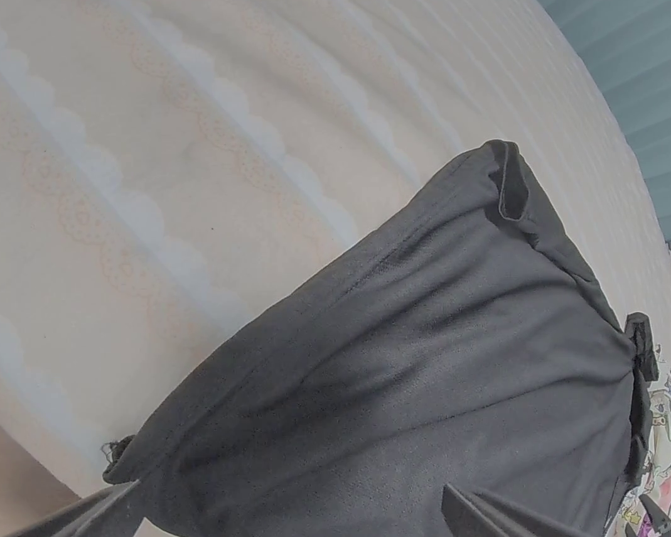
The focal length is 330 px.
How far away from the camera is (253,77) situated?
173 millimetres

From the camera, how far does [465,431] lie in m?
0.183

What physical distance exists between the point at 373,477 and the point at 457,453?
2.68 inches

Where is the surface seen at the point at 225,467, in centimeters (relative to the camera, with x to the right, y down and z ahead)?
(-4.4, 8.0, 11.1)

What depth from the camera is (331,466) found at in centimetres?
13.1

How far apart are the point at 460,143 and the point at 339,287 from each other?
18.1cm

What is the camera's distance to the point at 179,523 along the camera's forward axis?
9.1cm

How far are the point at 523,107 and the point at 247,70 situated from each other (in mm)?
354

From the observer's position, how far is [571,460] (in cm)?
25.1

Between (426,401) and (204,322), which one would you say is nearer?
(204,322)

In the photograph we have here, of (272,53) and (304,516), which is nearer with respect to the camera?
(304,516)

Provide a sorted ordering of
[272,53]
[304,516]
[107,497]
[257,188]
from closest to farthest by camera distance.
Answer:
[107,497] < [304,516] < [257,188] < [272,53]

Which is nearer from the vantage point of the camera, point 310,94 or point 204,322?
point 204,322

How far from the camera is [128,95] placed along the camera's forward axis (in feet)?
0.440

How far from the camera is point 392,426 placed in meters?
0.153

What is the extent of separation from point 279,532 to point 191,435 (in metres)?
0.061

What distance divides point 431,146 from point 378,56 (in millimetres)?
82

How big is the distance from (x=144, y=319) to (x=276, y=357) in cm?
5.8

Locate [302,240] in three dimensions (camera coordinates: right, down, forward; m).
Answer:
(-0.016, -0.014, 0.161)

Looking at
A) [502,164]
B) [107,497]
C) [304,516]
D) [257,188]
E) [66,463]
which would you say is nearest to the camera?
[107,497]

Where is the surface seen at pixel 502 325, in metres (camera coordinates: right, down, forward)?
(0.121, 0.037, 0.222)

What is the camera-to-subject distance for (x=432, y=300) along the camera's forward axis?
0.188 meters

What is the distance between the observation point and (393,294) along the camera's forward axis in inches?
6.85
